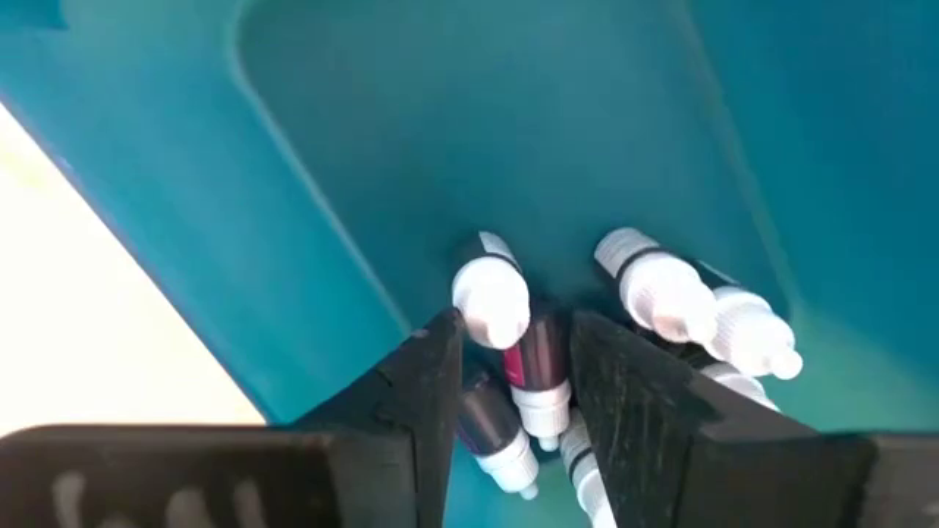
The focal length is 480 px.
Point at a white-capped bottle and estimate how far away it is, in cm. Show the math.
Location: (754, 339)
Edge pixels: (751, 374), (762, 300)
Size in the image = √((762 − 751)² + (374 − 300)²) = 75 px
Actual size ≈ 1.7 cm
Distance = focal length × actual size / size in the image = 480 × 1.7 / 75 = 10.9 cm
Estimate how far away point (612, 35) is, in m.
0.121
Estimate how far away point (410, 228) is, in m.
0.134
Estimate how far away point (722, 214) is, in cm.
13.5
